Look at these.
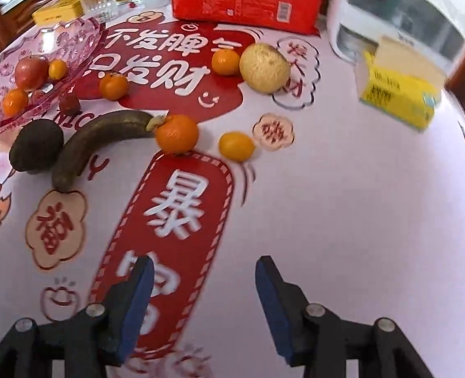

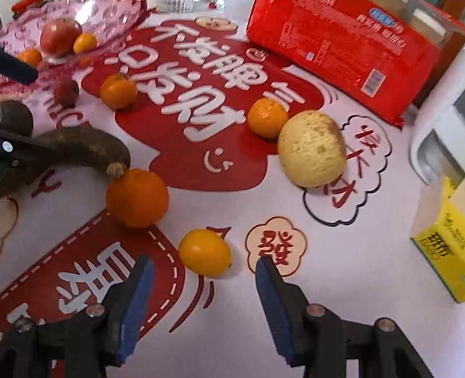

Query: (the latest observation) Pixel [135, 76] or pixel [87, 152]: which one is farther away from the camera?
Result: pixel [135, 76]
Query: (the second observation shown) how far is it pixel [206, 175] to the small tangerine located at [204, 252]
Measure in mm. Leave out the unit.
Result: 80
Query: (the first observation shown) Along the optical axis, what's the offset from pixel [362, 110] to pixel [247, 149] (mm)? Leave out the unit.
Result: -82
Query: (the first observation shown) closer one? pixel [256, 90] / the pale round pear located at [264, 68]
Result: pale round pear located at [264, 68]
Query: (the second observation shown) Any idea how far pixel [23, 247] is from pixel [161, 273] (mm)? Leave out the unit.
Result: 120
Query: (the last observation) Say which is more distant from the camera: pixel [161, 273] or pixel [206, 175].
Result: pixel [206, 175]
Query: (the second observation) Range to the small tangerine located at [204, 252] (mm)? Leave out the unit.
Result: 159
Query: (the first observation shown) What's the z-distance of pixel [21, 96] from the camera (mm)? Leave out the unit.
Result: 257
